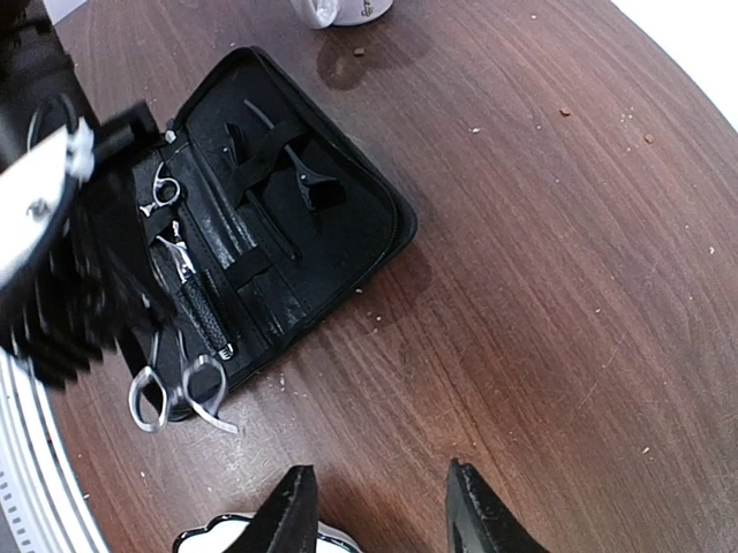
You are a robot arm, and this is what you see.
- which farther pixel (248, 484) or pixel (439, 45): Pixel (439, 45).
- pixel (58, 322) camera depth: 0.063 metres.
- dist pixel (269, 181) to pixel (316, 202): 0.044 metres.
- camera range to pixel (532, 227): 0.254 metres.
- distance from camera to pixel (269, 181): 0.252 metres.
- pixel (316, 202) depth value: 0.233 metres.
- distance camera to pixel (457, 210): 0.261 metres.
